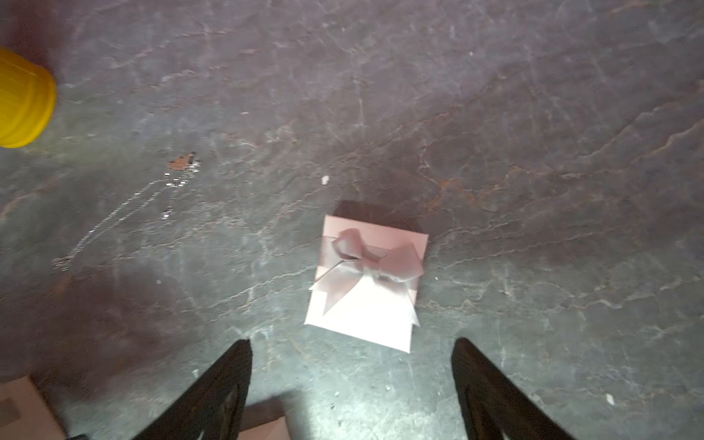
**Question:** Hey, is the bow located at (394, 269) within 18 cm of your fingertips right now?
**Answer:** Yes.

